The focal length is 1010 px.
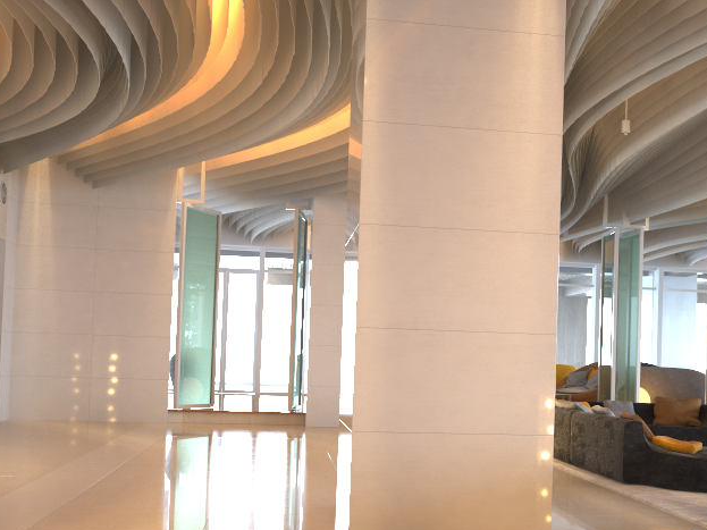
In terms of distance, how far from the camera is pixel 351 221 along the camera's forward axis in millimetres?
6842

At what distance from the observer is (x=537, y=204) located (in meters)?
6.21

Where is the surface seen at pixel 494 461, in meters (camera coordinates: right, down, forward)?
(0.86, 1.20, 6.05)

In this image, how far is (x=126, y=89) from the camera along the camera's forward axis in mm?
10263

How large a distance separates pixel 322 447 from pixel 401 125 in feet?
21.3

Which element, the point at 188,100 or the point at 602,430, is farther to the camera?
the point at 188,100

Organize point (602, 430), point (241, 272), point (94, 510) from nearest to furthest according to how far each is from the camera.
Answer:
point (94, 510) < point (602, 430) < point (241, 272)

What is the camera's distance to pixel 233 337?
75.9 ft

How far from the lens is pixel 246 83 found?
35.7 feet

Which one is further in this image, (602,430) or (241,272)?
(241,272)

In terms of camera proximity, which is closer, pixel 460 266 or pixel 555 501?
pixel 460 266

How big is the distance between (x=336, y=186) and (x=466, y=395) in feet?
30.3

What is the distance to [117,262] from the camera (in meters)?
15.8

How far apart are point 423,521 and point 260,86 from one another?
613cm

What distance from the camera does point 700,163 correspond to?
1312 centimetres

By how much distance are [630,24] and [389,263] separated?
11.6ft

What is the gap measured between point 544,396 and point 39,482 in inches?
169

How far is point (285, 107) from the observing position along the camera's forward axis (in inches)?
430

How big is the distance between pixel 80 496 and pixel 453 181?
3629mm

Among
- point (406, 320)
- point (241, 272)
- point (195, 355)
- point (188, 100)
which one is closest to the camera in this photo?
point (406, 320)

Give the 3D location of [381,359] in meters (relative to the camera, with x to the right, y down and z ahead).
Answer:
(0.17, 0.57, 6.05)

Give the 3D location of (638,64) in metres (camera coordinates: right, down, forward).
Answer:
(2.39, -1.69, 8.36)

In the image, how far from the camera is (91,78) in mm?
10388
